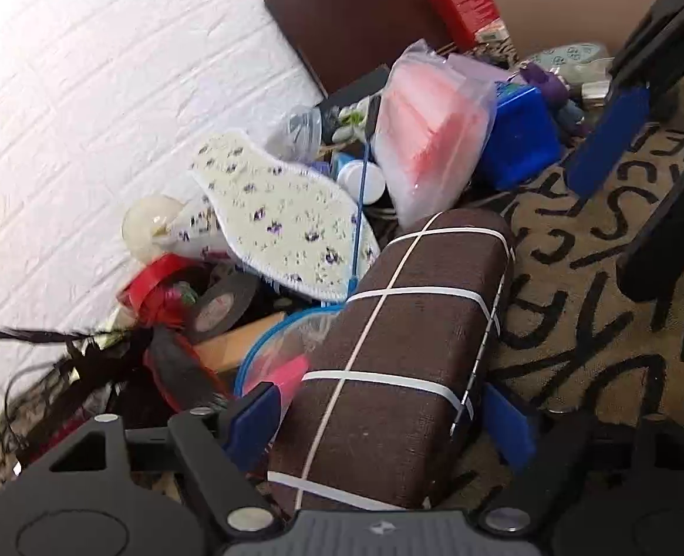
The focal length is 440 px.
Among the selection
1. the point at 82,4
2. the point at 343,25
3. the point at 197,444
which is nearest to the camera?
the point at 197,444

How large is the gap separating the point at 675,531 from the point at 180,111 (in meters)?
0.661

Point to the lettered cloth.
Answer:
(662, 319)

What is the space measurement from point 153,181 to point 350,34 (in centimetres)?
38.3

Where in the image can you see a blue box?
[521, 137]

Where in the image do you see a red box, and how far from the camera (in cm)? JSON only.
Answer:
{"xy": [462, 2], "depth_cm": 65.9}

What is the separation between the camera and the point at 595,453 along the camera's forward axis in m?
0.077

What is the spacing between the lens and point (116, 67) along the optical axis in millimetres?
512

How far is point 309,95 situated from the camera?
0.649 m

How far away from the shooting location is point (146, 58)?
52.8cm

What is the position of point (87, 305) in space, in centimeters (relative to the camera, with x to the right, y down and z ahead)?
(-37.6, 3.6, 56.9)

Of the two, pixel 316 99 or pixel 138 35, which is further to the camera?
pixel 316 99

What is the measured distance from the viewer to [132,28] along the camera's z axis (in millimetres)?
505

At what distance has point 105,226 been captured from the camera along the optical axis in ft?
1.842

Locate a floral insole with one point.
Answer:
(280, 219)

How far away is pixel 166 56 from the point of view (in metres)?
0.540

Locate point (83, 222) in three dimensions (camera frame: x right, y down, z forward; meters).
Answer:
(-0.368, -0.081, 0.544)

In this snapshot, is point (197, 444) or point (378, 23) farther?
point (378, 23)

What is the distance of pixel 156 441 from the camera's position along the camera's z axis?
90 mm

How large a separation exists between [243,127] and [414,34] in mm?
341

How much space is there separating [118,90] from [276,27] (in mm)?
255
